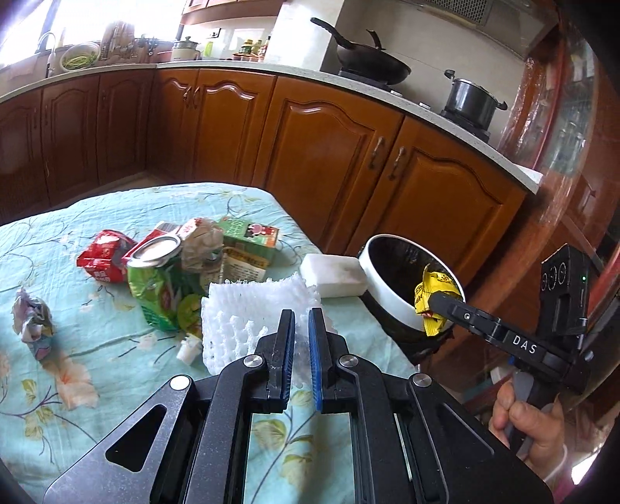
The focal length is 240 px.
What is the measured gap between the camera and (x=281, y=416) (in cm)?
16.1

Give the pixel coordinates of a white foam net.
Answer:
[248,310]

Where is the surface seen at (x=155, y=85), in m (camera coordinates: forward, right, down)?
(0.905, -0.802, -0.945)

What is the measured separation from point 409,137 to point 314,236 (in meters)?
0.48

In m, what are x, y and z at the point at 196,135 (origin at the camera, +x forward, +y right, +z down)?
(0.925, -0.467, -0.547)

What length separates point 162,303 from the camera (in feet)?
0.56

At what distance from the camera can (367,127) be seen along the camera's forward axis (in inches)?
23.74

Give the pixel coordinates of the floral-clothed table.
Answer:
[78,372]

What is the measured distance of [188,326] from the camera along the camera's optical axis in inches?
7.39

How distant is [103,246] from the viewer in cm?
18.6

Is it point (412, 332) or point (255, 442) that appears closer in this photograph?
point (255, 442)

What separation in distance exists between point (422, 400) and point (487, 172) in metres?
0.70

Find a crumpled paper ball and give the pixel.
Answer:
(33,324)

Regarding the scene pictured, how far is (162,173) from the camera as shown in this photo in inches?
46.17

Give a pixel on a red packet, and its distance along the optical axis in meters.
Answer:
(102, 258), 0.184 meters

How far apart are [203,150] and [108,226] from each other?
81.9 cm

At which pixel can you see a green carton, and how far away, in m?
(248, 242), 0.284 m

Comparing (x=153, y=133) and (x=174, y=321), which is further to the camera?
(x=153, y=133)

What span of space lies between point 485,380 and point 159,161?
1892 millimetres

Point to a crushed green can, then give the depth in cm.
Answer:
(161, 283), 16.7 cm

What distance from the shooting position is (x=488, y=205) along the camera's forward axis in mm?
520

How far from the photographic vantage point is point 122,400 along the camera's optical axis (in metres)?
0.13
